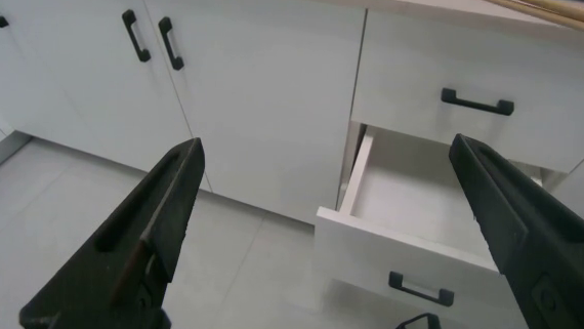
Point (63, 305) closer than point (375, 188)? (yes/no) -> yes
More than 20 cm between the camera and point (577, 286)? (yes/no) -> no
Is point (51, 171) more in the foreground than point (372, 181)? (yes/no) -> no
Could you estimate how far point (280, 314) is from the camera? Tell me briefly. -> Estimated at 93 cm.
